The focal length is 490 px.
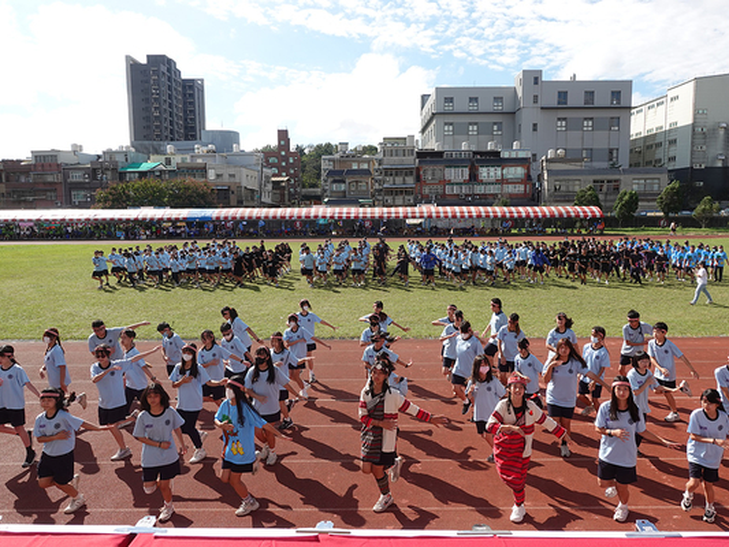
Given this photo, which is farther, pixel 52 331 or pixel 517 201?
pixel 517 201

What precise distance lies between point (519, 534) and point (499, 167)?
2588 inches

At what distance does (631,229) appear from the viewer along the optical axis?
53.9m

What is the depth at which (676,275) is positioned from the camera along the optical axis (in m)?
23.3

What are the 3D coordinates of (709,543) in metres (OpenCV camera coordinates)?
(2.43, 1.90, 3.38)

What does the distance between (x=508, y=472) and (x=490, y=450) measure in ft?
6.47

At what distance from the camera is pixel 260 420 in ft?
18.9

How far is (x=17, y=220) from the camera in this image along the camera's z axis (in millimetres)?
52225

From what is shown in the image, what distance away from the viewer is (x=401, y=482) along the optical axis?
6.45 m

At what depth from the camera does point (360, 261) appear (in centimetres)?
2223

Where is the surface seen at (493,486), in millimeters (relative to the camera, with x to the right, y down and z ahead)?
(1675, 2767, 6294)

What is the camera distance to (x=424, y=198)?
6598 cm

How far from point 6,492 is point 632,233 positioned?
54.3 m

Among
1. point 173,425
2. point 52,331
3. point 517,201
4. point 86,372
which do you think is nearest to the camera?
point 173,425

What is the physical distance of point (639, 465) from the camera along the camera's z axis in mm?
6757

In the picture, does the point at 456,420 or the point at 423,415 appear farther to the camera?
the point at 456,420

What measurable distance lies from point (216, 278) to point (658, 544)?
70.7ft

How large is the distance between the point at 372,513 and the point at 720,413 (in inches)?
162

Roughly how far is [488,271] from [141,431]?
18.6 metres

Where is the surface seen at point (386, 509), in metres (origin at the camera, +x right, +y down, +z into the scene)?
(0.26, 2.82, 5.80)

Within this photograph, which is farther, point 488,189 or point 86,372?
point 488,189

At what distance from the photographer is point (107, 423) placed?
7.18 m

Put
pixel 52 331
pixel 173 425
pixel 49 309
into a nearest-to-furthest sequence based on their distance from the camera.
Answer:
pixel 173 425, pixel 52 331, pixel 49 309
